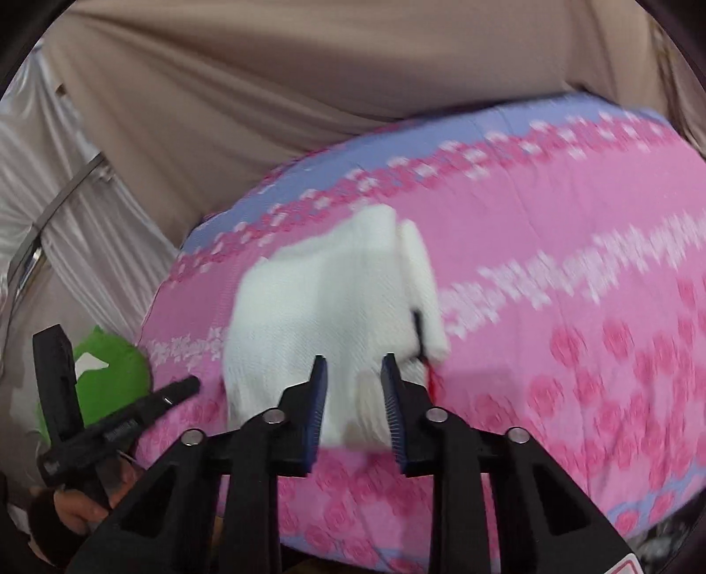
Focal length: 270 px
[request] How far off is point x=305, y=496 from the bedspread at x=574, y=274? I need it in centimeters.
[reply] 33.7 cm
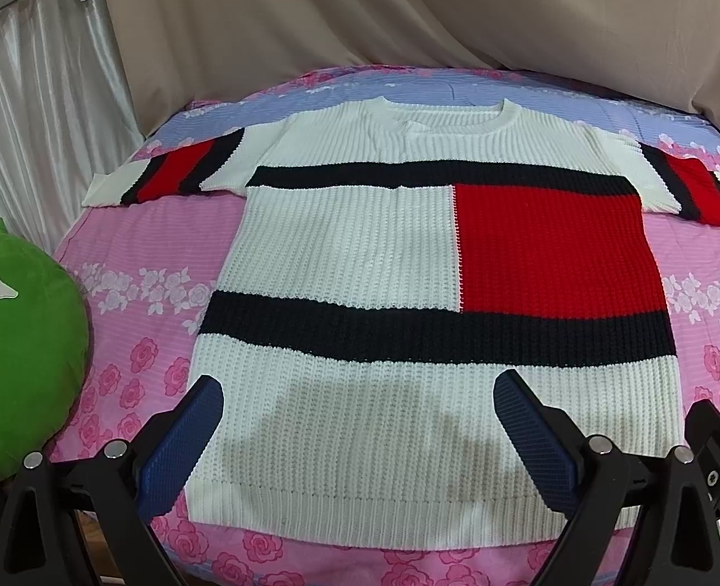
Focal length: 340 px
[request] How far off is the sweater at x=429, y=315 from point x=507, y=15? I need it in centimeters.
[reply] 54.2 cm
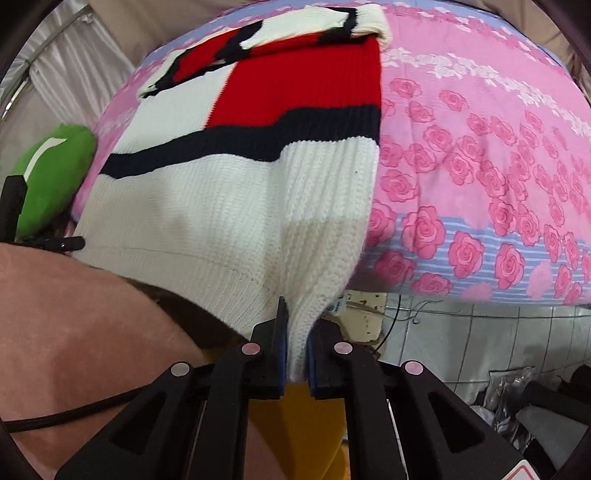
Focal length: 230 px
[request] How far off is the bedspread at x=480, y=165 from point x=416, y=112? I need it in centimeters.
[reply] 8.1 cm
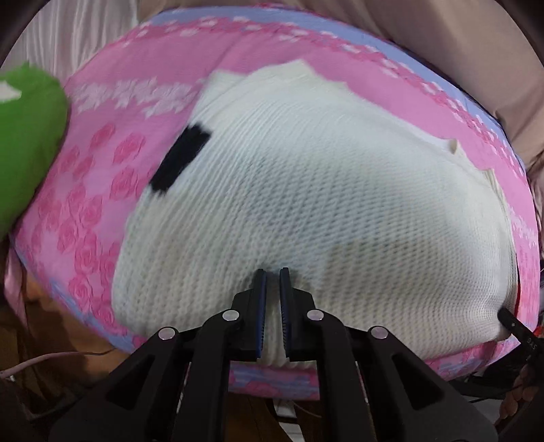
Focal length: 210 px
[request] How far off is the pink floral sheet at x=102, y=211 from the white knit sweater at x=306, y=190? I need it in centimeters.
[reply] 16.5 cm
